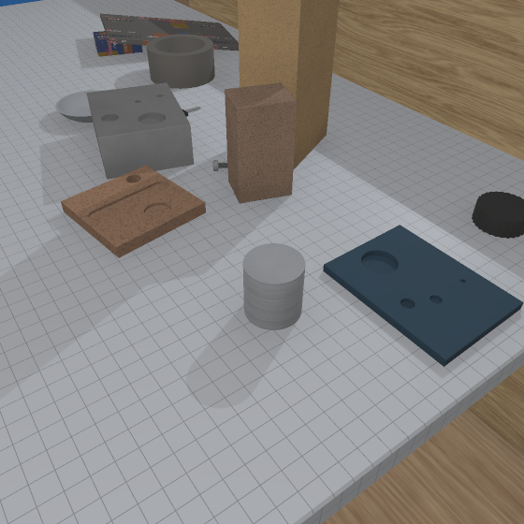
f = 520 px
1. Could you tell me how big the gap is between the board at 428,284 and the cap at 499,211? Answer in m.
0.067
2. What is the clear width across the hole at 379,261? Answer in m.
0.033
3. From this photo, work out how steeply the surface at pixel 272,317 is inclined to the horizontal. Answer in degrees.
90
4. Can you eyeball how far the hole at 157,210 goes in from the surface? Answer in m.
0.003
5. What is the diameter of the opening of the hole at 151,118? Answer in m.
0.031
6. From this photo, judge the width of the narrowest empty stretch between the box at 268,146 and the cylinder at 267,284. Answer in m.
0.132
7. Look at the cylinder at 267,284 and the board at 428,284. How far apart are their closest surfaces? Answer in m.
0.041
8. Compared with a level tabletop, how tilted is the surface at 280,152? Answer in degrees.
90
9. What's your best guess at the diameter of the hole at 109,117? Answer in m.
0.020
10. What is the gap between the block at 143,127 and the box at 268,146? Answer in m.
0.057
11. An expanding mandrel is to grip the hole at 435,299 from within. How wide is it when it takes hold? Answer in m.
0.010
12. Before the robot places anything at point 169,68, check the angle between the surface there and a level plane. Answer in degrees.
90
